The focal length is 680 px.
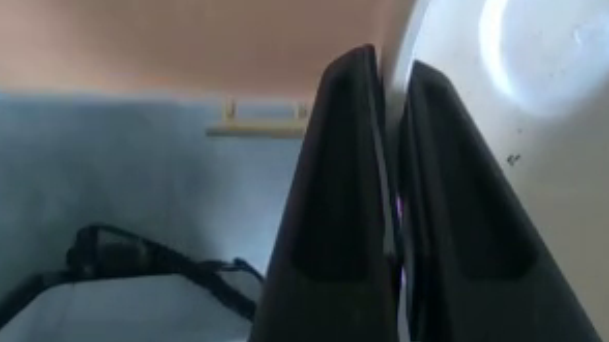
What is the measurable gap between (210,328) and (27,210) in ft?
0.90

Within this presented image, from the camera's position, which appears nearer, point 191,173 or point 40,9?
point 40,9

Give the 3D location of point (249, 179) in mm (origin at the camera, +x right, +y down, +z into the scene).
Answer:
(-80, 10, 1005)

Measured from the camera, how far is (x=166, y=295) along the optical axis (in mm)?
837

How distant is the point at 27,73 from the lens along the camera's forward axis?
0.16 m

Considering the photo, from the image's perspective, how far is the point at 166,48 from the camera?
0.576 feet

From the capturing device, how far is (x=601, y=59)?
0.16m

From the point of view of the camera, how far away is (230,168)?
98.7 centimetres

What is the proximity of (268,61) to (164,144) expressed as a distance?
761 mm

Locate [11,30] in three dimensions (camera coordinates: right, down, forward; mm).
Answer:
(-67, -33, 155)

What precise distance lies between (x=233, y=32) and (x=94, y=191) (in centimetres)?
76.4

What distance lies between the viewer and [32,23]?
15.7 cm

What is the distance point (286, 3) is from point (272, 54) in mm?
16

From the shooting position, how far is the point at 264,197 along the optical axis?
1023mm

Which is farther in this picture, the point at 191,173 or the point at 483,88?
the point at 191,173

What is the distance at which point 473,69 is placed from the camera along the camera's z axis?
14.8cm

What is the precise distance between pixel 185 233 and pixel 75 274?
18.0cm

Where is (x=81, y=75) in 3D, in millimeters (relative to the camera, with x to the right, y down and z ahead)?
(-54, -24, 164)

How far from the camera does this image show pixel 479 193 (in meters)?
0.09

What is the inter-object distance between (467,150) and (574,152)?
8.1 centimetres
